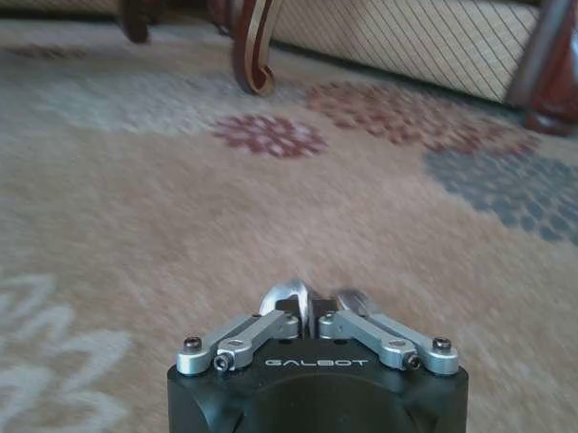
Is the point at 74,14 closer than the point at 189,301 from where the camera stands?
No

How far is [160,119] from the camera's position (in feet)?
2.186

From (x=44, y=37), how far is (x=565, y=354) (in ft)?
5.002

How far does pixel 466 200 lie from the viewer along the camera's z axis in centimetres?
52.4

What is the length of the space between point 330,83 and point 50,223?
839 millimetres

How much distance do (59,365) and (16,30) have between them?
144.6 centimetres

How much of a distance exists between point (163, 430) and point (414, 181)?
466 millimetres

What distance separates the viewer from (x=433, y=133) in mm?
762

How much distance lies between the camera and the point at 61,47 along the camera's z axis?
1.089 m

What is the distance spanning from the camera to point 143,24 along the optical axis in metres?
1.217

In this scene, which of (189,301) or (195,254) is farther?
(195,254)

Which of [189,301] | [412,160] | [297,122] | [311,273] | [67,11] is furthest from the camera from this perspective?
[67,11]

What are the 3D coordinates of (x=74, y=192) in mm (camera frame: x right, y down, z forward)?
(-254, -29, 434)

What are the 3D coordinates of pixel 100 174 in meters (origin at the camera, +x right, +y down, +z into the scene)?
(-0.245, -0.055, 0.478)

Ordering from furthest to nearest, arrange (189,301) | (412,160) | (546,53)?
(546,53), (412,160), (189,301)

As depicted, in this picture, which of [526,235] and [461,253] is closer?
[461,253]

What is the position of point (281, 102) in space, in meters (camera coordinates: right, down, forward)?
(-0.016, -0.258, 0.838)

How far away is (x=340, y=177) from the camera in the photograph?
1.792 ft

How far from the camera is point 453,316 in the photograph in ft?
1.084

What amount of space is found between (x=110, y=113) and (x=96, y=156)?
186 millimetres

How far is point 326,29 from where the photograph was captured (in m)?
1.205

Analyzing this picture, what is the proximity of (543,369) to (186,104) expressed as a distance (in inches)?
27.76

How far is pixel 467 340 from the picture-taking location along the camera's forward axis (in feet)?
1.016
